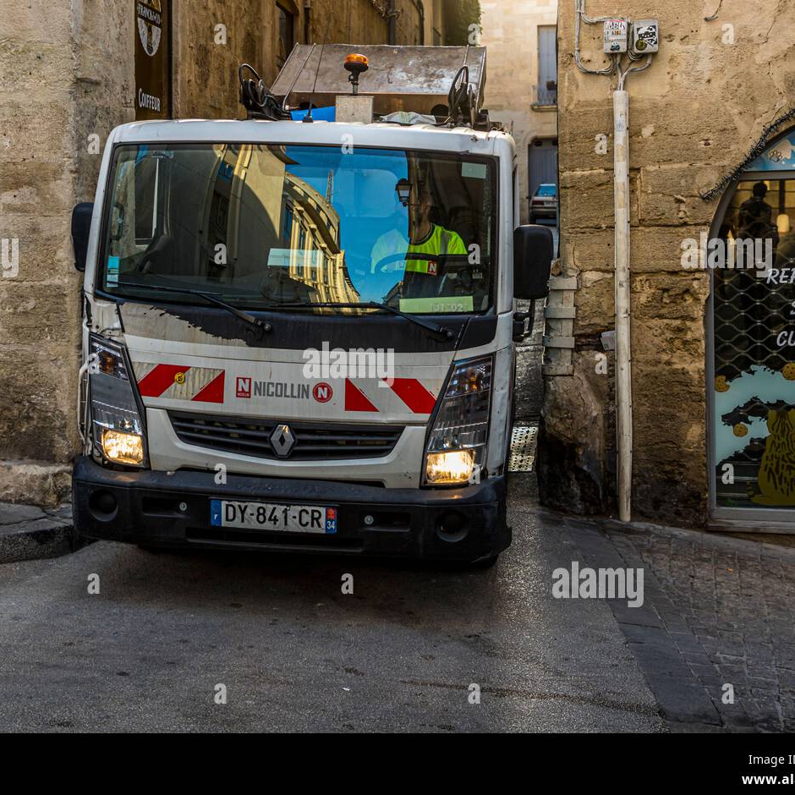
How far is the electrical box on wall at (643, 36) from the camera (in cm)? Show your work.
Opposite edges: (644, 19), (644, 56)
True size ≈ 23.1 cm
Size in pixels = 56 - 19 = 37 px
Focal length ≈ 1180 px
Depth = focal length * true size / size in pixels = 1180 * 23.1 / 37 = 736.7 cm
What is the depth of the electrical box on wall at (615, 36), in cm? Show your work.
Opposite edges: (615, 19), (615, 54)
True size ≈ 22.3 cm
Size in pixels = 54 - 19 = 35 px
Depth = focal length * true size / size in pixels = 1180 * 22.3 / 35 = 751.8 cm
